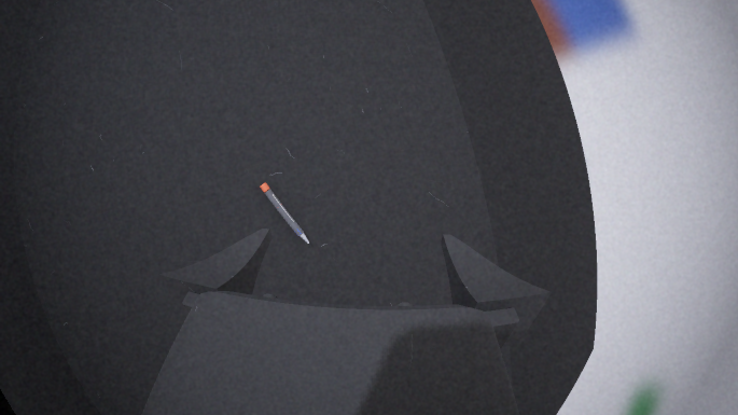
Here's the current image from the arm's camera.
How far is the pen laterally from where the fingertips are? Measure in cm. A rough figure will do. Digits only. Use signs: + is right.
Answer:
-9
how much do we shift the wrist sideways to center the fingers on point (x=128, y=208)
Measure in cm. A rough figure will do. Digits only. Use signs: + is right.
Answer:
-25
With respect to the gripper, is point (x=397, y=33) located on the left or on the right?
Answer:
right
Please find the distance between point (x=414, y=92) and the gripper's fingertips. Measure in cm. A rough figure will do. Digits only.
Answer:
35
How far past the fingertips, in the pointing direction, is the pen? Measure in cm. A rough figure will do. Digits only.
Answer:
14
